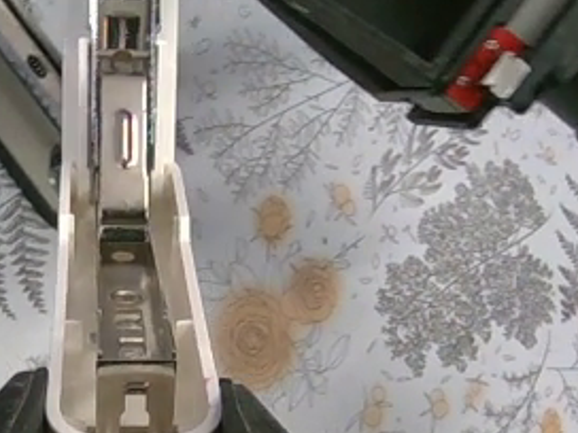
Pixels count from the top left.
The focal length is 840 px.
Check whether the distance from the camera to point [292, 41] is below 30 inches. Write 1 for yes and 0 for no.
1
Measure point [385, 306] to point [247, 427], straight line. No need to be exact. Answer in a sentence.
That's roughly 12 inches.
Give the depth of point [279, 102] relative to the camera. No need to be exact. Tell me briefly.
Maybe 16 inches.
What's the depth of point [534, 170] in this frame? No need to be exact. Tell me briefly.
Roughly 20 inches from the viewpoint.
